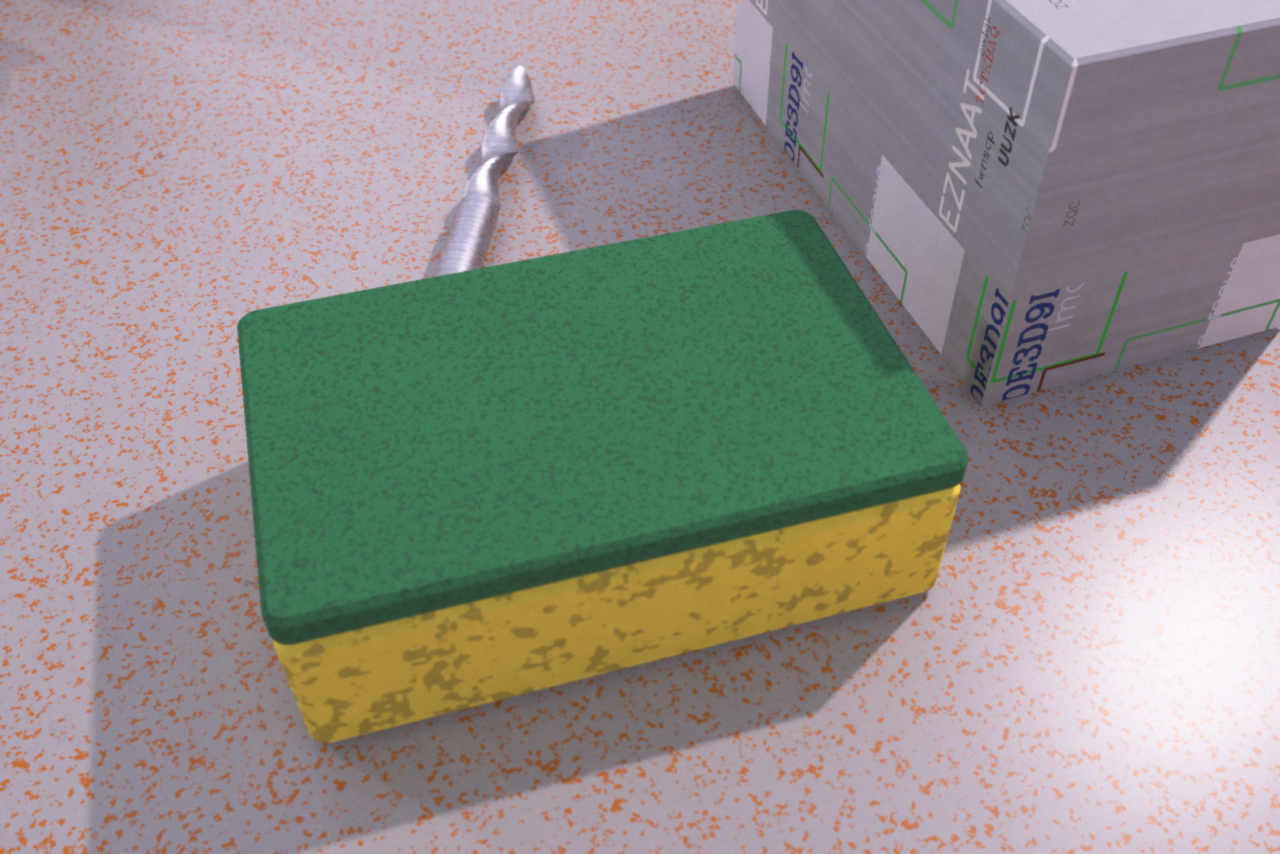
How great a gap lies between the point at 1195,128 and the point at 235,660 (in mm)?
181

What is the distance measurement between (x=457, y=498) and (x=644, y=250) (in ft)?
0.212

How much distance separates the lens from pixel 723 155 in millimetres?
297

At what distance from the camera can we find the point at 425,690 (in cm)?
18.2

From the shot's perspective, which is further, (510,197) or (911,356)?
(510,197)

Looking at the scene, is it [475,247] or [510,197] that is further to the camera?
[510,197]

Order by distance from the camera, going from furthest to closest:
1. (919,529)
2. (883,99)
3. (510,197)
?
(510,197), (883,99), (919,529)

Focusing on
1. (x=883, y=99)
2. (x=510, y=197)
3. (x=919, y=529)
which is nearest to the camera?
(x=919, y=529)

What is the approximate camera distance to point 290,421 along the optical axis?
0.618ft

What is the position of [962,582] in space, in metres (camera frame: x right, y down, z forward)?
(0.055, 0.027, 0.206)

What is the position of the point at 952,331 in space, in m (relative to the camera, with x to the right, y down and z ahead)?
(0.062, -0.019, 0.238)

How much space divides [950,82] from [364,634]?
0.139 meters

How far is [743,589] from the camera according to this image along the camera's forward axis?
187 millimetres

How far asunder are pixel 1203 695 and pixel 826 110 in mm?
145

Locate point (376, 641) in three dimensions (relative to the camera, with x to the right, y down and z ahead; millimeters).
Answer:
(-37, 30, 170)

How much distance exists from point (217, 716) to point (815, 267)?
12.4cm

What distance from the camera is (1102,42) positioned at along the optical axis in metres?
0.186

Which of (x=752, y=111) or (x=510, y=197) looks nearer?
(x=510, y=197)

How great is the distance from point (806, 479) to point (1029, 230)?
0.209 ft

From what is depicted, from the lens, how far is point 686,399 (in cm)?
19.1

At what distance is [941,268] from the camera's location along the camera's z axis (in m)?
0.236

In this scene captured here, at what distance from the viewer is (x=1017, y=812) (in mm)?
177

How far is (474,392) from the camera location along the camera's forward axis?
0.192 metres
